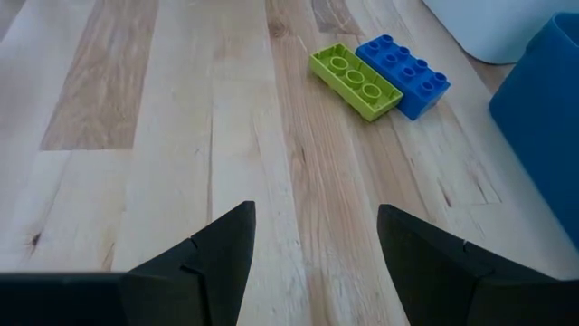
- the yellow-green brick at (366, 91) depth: 204 mm
